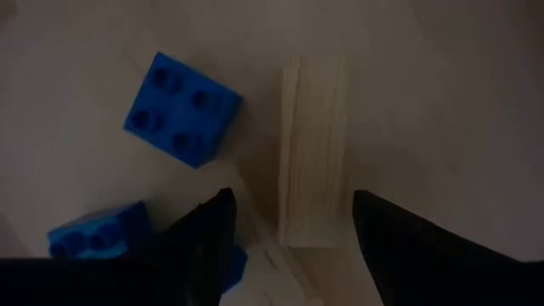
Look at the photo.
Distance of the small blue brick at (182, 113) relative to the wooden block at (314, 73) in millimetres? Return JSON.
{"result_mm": 54}

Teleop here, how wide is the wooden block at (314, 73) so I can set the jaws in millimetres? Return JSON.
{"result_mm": 26}

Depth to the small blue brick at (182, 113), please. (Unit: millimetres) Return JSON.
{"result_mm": 101}

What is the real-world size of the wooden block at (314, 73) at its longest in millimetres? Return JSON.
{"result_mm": 80}

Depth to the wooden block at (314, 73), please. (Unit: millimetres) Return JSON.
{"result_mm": 111}

